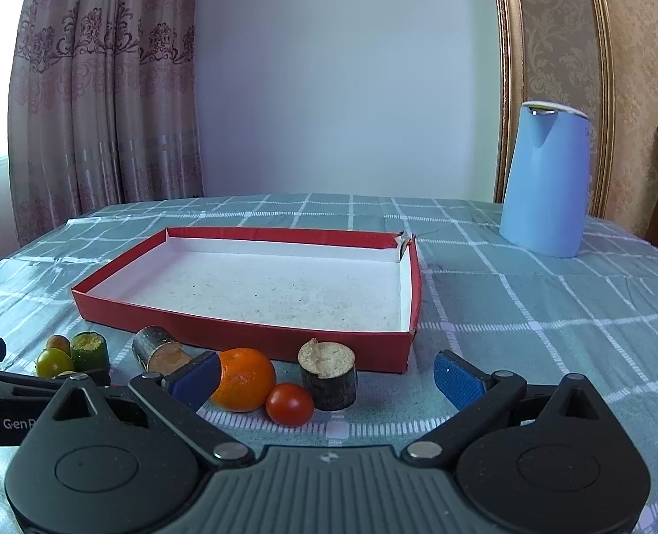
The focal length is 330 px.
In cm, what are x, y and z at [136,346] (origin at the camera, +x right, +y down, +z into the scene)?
(-14.0, 5.7, 20.6)

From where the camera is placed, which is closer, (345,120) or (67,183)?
(67,183)

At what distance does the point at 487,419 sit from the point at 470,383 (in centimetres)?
3.4

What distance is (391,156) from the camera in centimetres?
112.6

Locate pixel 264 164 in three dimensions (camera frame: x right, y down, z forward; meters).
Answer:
(-0.266, -0.423, 1.297)

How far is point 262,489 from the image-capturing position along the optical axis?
4.6 centimetres

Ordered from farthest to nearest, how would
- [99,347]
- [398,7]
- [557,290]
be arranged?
[398,7] → [557,290] → [99,347]

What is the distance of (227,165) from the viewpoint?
1.350 m

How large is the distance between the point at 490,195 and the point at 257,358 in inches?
43.03

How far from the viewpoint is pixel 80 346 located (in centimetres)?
19.5

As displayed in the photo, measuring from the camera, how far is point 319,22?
0.993 metres

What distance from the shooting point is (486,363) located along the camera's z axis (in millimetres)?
226

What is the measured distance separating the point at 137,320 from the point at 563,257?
559 millimetres

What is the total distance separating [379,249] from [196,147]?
128.0cm

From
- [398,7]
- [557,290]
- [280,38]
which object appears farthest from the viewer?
[280,38]

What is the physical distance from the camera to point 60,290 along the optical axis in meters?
0.326

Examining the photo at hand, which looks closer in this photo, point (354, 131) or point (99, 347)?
point (99, 347)

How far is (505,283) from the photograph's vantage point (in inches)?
13.47

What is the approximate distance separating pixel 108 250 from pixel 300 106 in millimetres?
948

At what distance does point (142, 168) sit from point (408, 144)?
0.978 metres

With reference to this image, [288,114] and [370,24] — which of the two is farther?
[288,114]

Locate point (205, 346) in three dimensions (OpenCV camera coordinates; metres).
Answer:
(-0.097, 0.063, 0.244)

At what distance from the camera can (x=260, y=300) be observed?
1.024 ft
